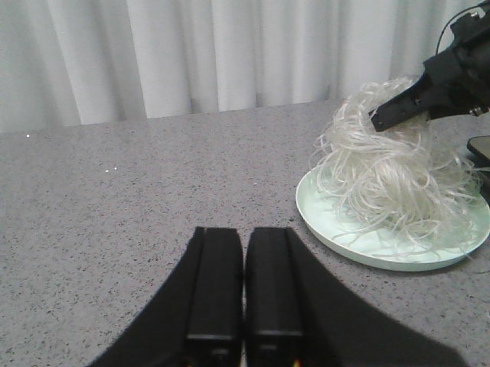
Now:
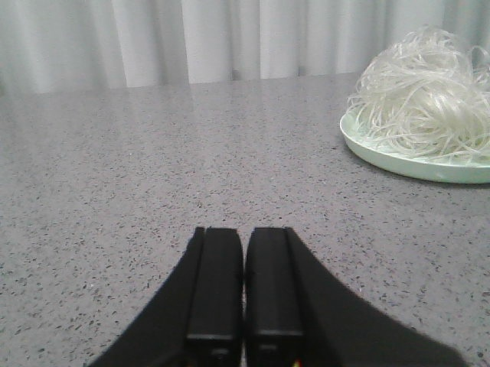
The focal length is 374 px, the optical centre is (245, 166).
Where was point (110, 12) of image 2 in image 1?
[57, 48]
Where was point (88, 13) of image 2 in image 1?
[33, 49]
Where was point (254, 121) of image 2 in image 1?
[217, 177]
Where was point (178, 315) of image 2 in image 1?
on the gripper
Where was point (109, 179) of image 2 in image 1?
[74, 272]
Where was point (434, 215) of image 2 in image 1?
hidden
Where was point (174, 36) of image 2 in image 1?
[128, 69]
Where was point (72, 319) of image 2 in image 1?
out of view
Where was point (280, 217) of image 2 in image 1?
hidden
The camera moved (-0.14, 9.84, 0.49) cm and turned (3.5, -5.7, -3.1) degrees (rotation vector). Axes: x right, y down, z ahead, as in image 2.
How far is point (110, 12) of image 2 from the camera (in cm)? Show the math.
In image 1: (57, 48)
Lens distortion: small
With the camera's turn undone = (57, 48) rotated by (-3.5, 5.7, 3.1) degrees = (110, 69)
Parallax in y = 69 - 12 = 57 px
Pixels from centre = 69 - 166 = -97 px
Depth = (focal length × move down - pixels from centre × move ahead) / parallax = (374 × 9.84 - (-97) × 0.49) / 57 = (3680.16 - (-47.53)) / 57 = 3727.69 / 57 = 65.4 cm
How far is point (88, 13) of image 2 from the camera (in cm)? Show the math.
In image 1: (33, 49)
Lens distortion: small
With the camera's turn undone = (33, 49) rotated by (-3.5, 5.7, 3.1) degrees = (88, 69)
Parallax in y = 69 - 13 = 56 px
Pixels from centre = 69 - 166 = -97 px
Depth = (focal length × move down - pixels from centre × move ahead) / parallax = (374 × 9.84 - (-97) × 0.49) / 56 = (3680.16 - (-47.53)) / 56 = 3727.69 / 56 = 66.6 cm
